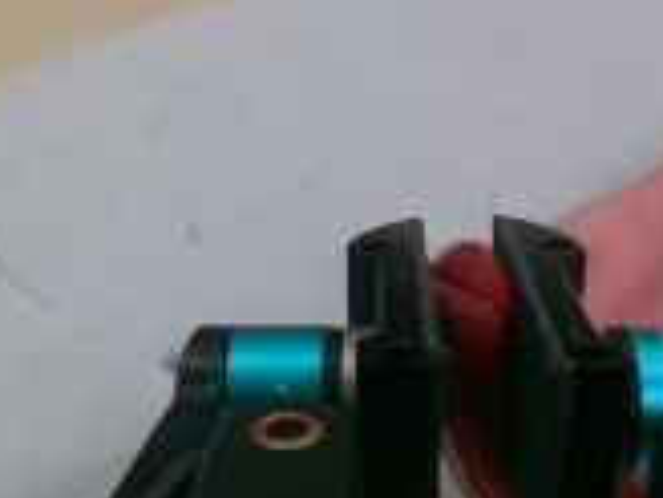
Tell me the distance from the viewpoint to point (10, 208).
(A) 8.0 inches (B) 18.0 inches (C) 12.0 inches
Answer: A
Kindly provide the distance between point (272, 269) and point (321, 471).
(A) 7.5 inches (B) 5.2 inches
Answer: B
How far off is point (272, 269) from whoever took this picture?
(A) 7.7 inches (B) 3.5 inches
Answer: A
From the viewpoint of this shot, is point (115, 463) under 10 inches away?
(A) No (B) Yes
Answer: B
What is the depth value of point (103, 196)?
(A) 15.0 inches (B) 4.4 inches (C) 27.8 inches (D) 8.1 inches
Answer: D
